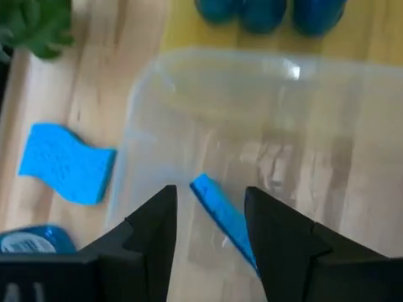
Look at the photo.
In gripper terms, how much left/right and up/down until the tool tip points at the wavy blue sponge at pixel (x=224, y=220) (mm)? Roughly is fine.
Translate 15 millimeters to the right and 64 millimeters down.

What is the forward (approach-axis) distance from the jaw tips to the wavy blue sponge at pixel (x=224, y=220) (mm)? Roughly is fine.
82 millimeters or so.

